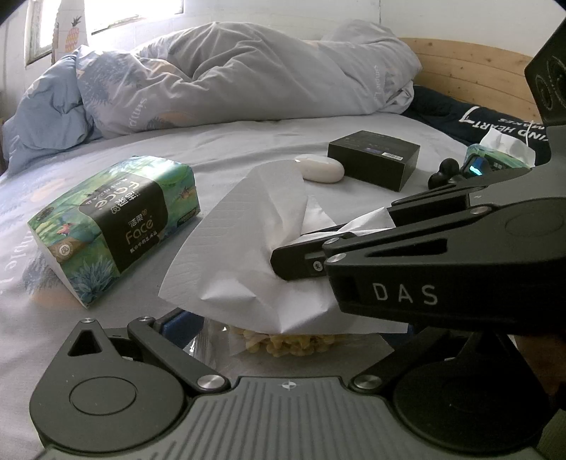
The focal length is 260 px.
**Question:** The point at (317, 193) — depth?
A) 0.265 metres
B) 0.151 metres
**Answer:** A

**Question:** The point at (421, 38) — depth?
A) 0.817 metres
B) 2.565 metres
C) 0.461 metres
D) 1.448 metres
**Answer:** A

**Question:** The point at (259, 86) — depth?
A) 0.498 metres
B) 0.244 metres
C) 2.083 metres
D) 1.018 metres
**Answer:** A

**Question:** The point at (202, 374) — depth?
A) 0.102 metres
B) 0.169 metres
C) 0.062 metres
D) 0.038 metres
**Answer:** C

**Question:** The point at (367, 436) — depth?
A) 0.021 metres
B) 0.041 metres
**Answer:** B

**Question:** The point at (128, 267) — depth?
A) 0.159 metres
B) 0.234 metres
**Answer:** A

